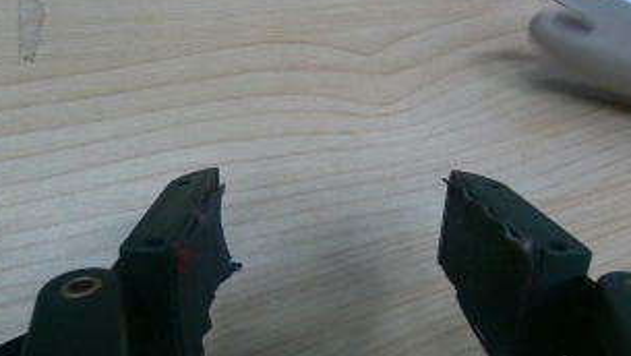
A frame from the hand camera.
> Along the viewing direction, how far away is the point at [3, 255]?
0.114m.
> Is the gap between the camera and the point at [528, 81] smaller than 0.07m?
no
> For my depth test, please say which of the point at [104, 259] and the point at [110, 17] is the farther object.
My answer is the point at [110, 17].
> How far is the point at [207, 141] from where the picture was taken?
Roughly 0.142m.
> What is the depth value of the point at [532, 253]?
Estimated at 0.073m.
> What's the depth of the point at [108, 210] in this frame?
That's 0.125m.
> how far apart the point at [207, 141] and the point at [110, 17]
0.068m
